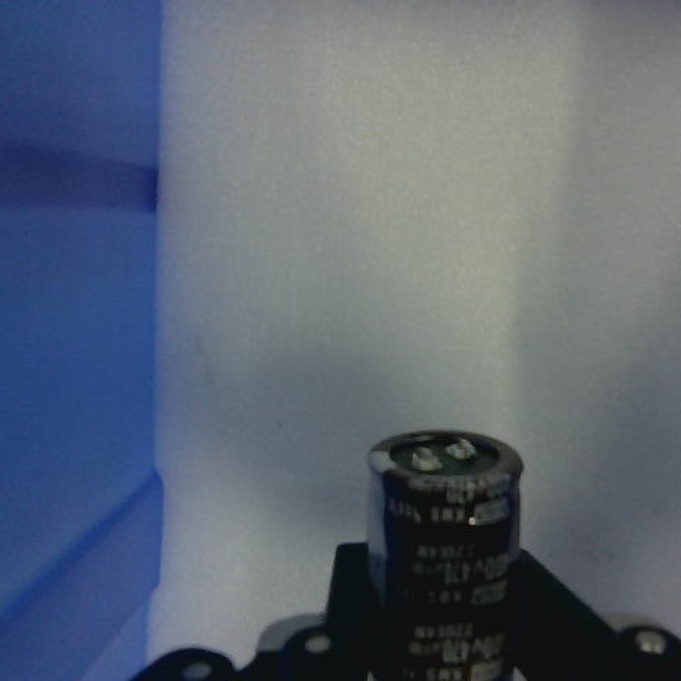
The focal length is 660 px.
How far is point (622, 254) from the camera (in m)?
0.195
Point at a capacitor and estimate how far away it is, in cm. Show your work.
Position in the image: (446, 485)
Opposite edges: (368, 554), (515, 557)
Span in pixels = sqrt((515 - 368)^2 + (557 - 554)^2) = 147 px
True span ≈ 2.7 cm
Depth = focal length * true span / span in pixels = 660 * 2.7 / 147 = 12.1 cm
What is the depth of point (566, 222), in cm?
19.4
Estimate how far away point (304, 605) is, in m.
0.219
